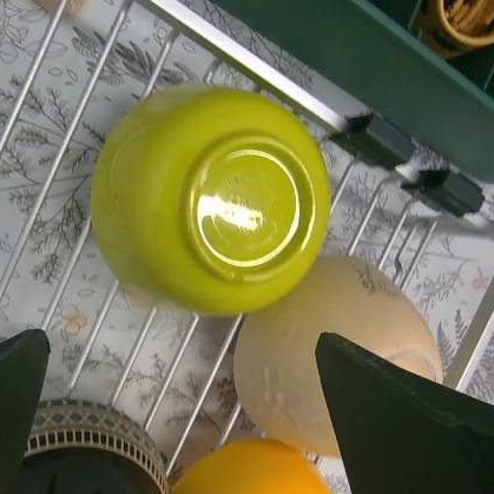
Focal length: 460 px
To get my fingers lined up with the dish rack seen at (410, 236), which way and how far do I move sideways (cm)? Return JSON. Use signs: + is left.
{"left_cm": -15.3}
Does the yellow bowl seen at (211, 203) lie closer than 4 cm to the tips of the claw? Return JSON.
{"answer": false}
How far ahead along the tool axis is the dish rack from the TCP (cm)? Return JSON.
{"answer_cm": 14.5}
